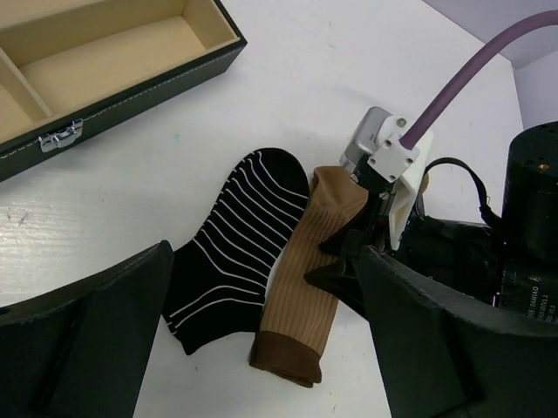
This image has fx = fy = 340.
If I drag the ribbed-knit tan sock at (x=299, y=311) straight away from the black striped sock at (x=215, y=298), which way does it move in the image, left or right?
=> right
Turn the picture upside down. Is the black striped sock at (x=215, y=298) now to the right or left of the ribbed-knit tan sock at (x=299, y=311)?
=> right
